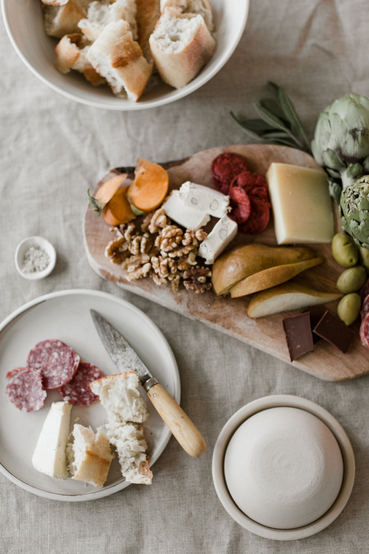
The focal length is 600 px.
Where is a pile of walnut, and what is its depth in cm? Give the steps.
Location: (160, 252)
Edges: (111, 229), (210, 270)
Size in pixels = sqrt((210 - 111)^2 + (270 - 229)^2) = 107 px
Real size ≈ 10.9 cm
Distance = focal length * real size / size in pixels = 600 * 10.9 / 107 = 61.1 cm
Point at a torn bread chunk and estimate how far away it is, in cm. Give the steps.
Location: (126, 423)
Edges: (115, 376), (139, 483)
Size in pixels = sqrt((139 - 115)^2 + (483 - 376)^2) = 110 px
Real size ≈ 10.9 cm
Distance = focal length * real size / size in pixels = 600 * 10.9 / 110 = 59.5 cm
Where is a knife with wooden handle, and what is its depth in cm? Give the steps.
Location: (151, 387)
Edges: (90, 310), (202, 453)
Size in pixels = sqrt((202 - 90)^2 + (453 - 310)^2) = 182 px
Real size ≈ 17.9 cm
Distance = focal length * real size / size in pixels = 600 * 17.9 / 182 = 59.0 cm
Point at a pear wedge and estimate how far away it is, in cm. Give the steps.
Location: (256, 263)
Edges: (212, 273), (313, 250)
Size in pixels = sqrt((313 - 212)^2 + (273 - 250)^2) = 104 px
Real size ≈ 10.4 cm
Distance = focal length * real size / size in pixels = 600 * 10.4 / 104 = 60.0 cm
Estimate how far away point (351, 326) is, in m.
0.618
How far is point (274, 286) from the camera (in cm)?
60.0
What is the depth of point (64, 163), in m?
0.675
